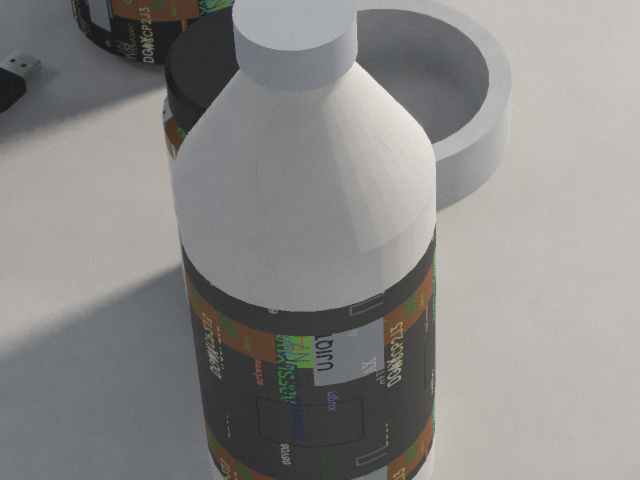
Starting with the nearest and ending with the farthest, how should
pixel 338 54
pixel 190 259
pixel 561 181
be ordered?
pixel 338 54, pixel 190 259, pixel 561 181

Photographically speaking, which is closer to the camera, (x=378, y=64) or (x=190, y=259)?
(x=190, y=259)

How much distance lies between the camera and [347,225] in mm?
481

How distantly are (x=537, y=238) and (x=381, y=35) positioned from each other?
0.352ft

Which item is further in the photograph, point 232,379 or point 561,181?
point 561,181

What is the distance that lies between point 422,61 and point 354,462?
8.55 inches

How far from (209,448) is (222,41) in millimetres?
121

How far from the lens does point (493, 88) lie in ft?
2.201

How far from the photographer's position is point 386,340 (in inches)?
20.21

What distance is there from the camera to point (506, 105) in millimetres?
665

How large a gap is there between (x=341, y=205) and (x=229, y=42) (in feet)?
0.358

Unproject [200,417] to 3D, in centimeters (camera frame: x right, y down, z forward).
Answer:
(-3.7, 5.6, 60.7)

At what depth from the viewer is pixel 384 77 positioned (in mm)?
713

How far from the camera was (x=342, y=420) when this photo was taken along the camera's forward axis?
0.529m

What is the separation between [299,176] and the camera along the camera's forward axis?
1.564 ft

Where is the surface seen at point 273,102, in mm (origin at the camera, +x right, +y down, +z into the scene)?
(-11, -34, 473)

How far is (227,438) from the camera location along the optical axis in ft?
1.810
